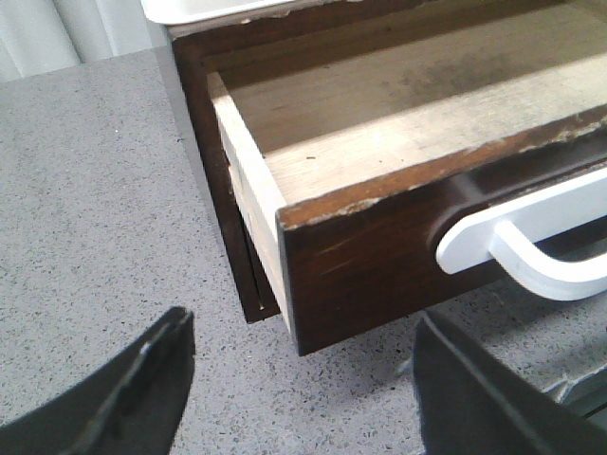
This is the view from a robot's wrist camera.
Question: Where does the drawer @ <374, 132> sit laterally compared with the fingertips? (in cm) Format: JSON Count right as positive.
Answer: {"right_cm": 4.7}

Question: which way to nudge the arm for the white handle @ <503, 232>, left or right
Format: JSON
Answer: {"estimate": "right"}

